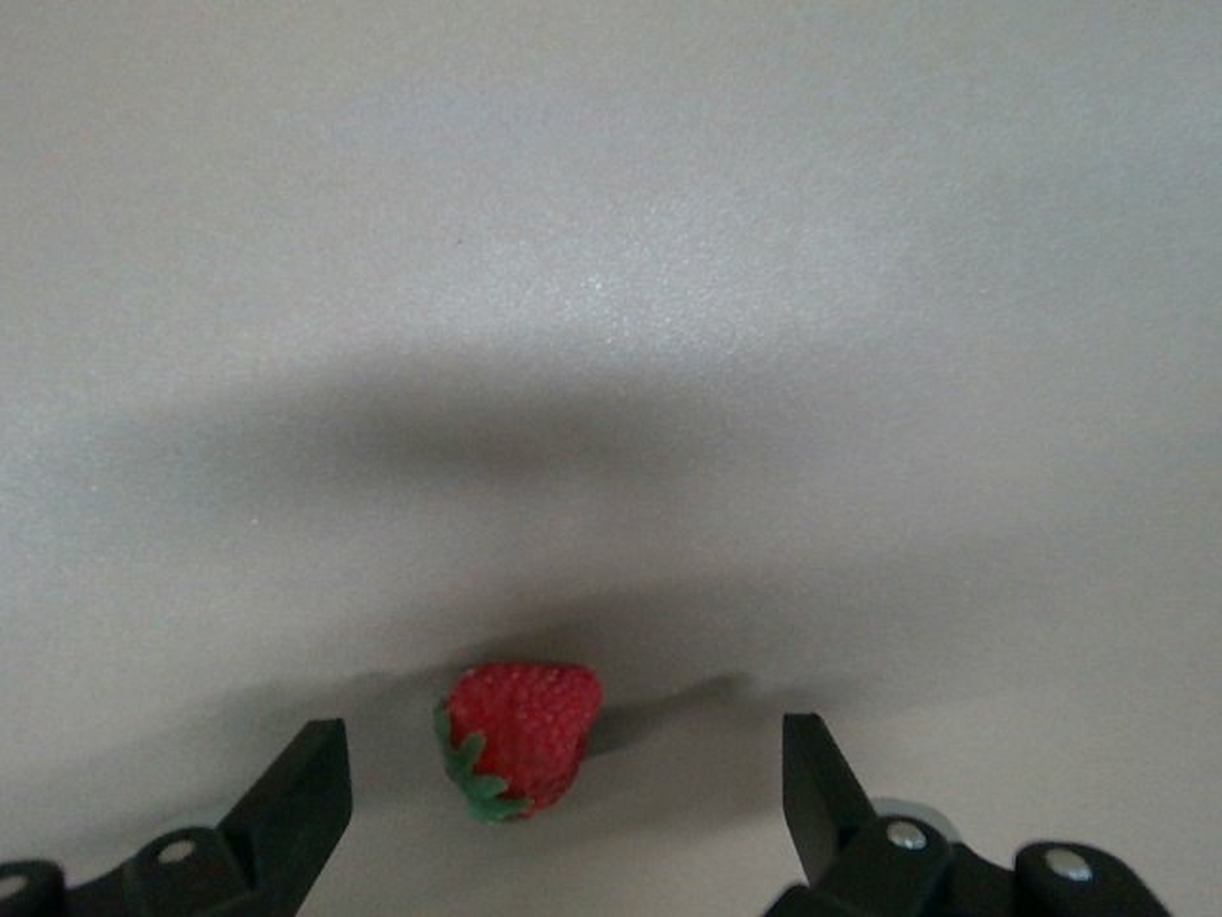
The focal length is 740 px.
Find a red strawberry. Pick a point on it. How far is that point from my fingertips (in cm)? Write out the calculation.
Where the fingertips would meet: at (567, 730), depth ≈ 16.4 cm
Red strawberry: at (516, 721), depth ≈ 15.3 cm
Ahead = object depth - fingertip depth = 15.3 - 16.4 = -1.1 cm
Right of the fingertips ≈ -1.0 cm
Down from the fingertips ≈ -0.6 cm
Straight-line distance = √(ahead² + right² + down²) = √((-1.1)² + (-1.0)² + (-0.6)²) = 1.6 cm
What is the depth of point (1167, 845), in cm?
17.7
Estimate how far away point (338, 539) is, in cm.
16.1
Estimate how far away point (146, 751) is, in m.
0.165
